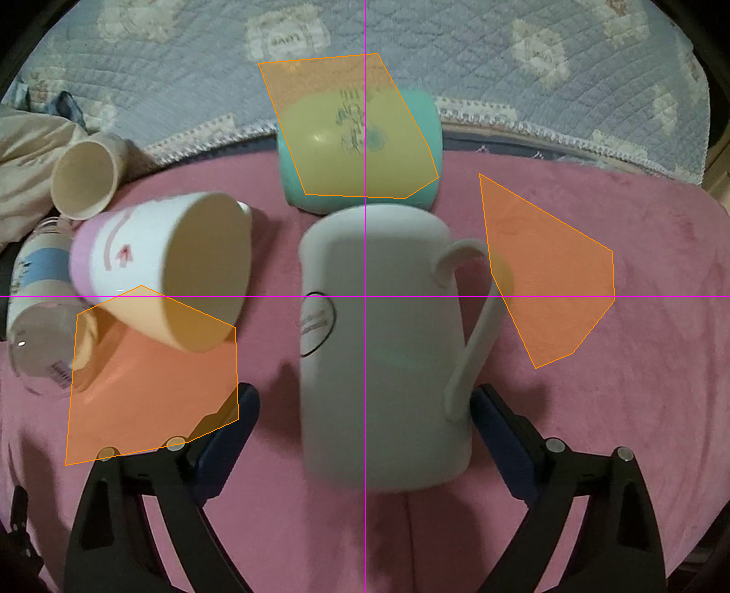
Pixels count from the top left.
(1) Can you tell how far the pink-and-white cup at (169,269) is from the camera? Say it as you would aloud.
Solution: Three inches.
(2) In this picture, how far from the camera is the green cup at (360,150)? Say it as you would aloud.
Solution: Five inches.
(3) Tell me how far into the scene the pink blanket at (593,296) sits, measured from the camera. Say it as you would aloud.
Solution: Six inches.
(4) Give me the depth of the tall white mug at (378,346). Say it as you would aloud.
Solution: Four inches.
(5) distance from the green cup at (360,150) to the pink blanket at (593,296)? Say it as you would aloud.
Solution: Seven inches.
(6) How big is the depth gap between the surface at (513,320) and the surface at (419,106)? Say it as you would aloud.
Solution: One inch.
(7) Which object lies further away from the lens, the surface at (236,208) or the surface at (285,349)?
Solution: The surface at (285,349).
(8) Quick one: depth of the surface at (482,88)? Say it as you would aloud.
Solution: Eight inches.
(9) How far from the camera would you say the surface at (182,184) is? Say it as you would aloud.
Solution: Eight inches.
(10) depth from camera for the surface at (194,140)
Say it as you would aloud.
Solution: Eight inches.
